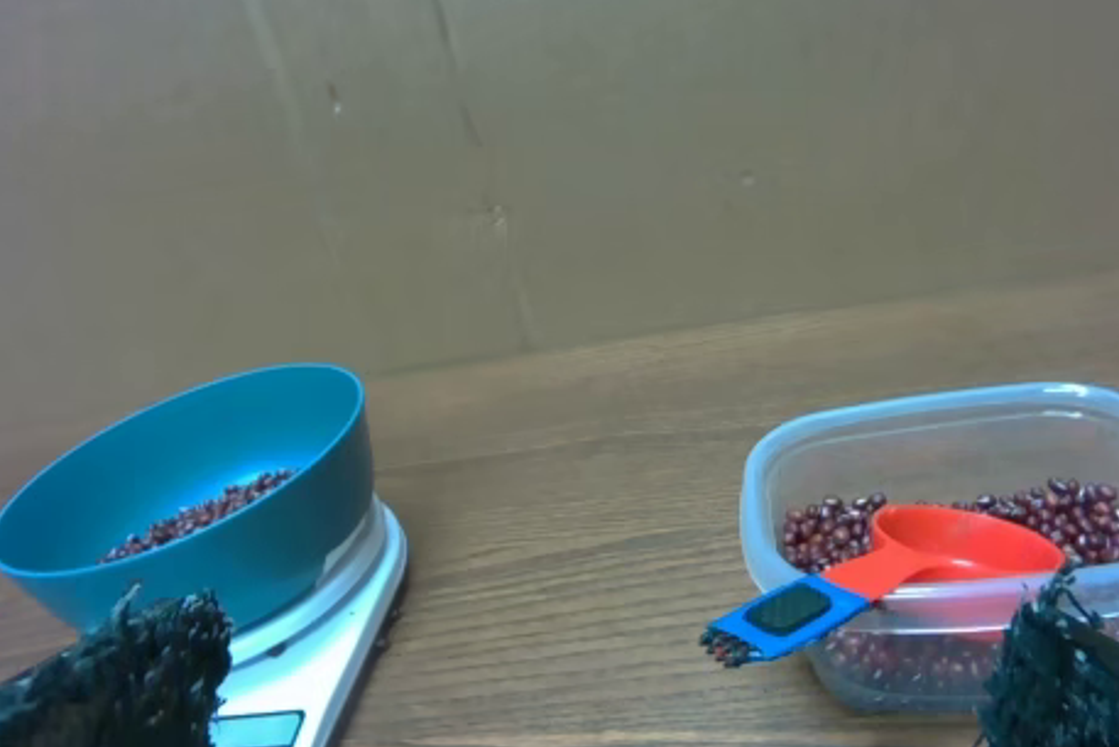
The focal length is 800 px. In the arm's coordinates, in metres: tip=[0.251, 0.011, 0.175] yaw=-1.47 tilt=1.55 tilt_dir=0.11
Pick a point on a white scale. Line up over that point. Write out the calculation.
White scale: pixel (299, 657)
Going straight down, the gripper lands: below the picture
Error right in the picture ≈ -0.178 m
Error up in the picture ≈ 0.184 m
Picture right, in the arm's axes = (cos(yaw), sin(yaw)) = (cos(-1.47), sin(-1.47)) = (0.101, -0.995)
Picture up, in the arm's axes = (-sin(yaw), cos(yaw)) = (0.995, 0.101)
Move = error right × picture right + error up × picture up = -0.178 × (0.101, -0.995) + 0.184 × (0.995, 0.101) = (0.165, 0.196) m
Target = tip + move = (0.251, 0.011) + (0.165, 0.196) = (0.416, 0.207) m
Distance to move = √(0.165² + 0.196²) = 0.256 m
Lined up before the move (within 0.02 m)? 0.256 ≥ 0.02, so no
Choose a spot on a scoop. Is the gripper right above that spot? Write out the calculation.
Scoop: pixel (936, 544)
Going straight down, the gripper lands: below the picture
Error right in the picture ≈ 0.088 m
Error up in the picture ≈ 0.155 m
Picture right, in the arm's axes = (cos(yaw), sin(yaw)) = (cos(-1.47), sin(-1.47)) = (0.101, -0.995)
Picture up, in the arm's axes = (-sin(yaw), cos(yaw)) = (0.995, 0.101)
Move = error right × picture right + error up × picture up = 0.088 × (0.101, -0.995) + 0.155 × (0.995, 0.101) = (0.163, -0.072) m
Target = tip + move = (0.251, 0.011) + (0.163, -0.072) = (0.414, -0.061) m
Distance to move = √(0.163² + (-0.072)²) = 0.178 m
Lined up (within 0.02 m)? 0.178 ≥ 0.02, so no
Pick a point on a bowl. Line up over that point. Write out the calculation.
Bowl: pixel (273, 417)
Going straight down, the gripper lands: below the picture
Error right in the picture ≈ -0.224 m
Error up in the picture ≈ 0.313 m
Picture right, in the arm's axes = (cos(yaw), sin(yaw)) = (cos(-1.47), sin(-1.47)) = (0.101, -0.995)
Picture up, in the arm's axes = (-sin(yaw), cos(yaw)) = (0.995, 0.101)
Move = error right × picture right + error up × picture up = -0.224 × (0.101, -0.995) + 0.313 × (0.995, 0.101) = (0.289, 0.254) m
Target = tip + move = (0.251, 0.011) + (0.289, 0.254) = (0.540, 0.265) m
Distance to move = √(0.289² + 0.254²) = 0.385 m
Lined up before the move (within 0.02 m)? 0.385 ≥ 0.02, so no
